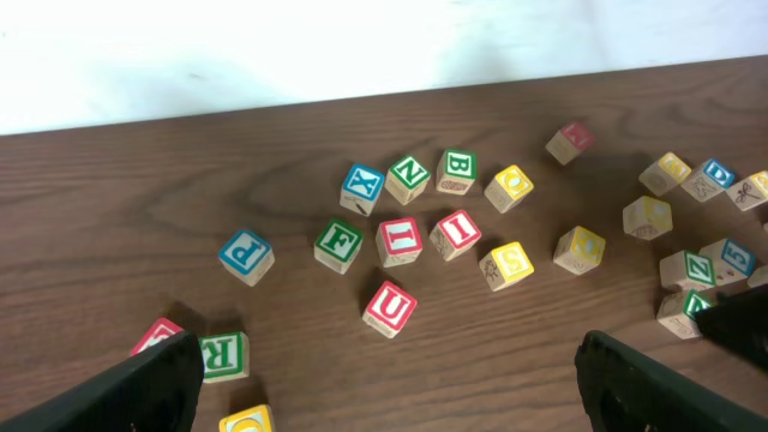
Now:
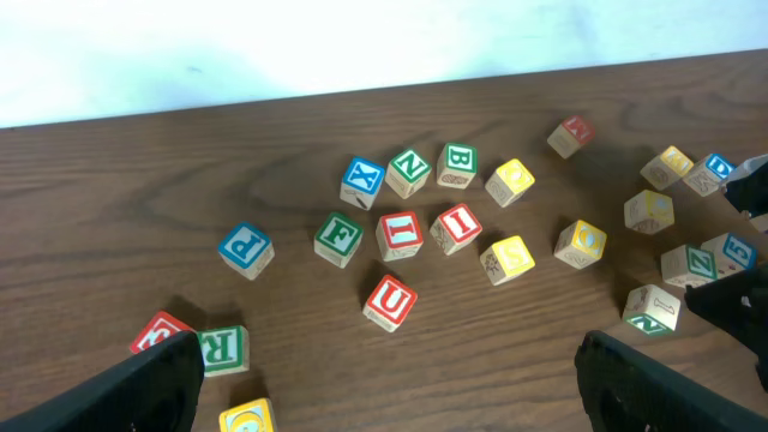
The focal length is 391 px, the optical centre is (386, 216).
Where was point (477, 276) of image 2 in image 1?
[476, 282]
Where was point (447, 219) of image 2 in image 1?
[446, 225]
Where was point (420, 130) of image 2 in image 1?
[420, 136]
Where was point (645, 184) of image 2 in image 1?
[643, 190]
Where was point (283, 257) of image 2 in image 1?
[283, 263]
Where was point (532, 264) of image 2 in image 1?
[531, 270]
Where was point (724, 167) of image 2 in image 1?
[721, 173]
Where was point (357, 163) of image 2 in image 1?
[356, 170]
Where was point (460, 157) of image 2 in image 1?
[459, 164]
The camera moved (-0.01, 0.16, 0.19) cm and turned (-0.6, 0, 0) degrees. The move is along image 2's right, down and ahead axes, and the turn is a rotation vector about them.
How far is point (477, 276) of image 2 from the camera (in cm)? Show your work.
In image 1: (476, 282)
Lens distortion: small
Without the rotation = (476, 282) rotated by (0.6, 0, 0) degrees = (476, 278)
Parallax in y = 278 − 276 = 2 px, too small to triangulate
Depth by eye ≈ 35.0 cm
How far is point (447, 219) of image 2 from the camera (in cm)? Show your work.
In image 1: (446, 225)
Lens distortion: small
Without the rotation = (446, 225) rotated by (0.6, 0, 0) degrees = (446, 221)
Parallax in y = 221 − 219 = 2 px, too small to triangulate
Depth by eye ≈ 33.6 cm
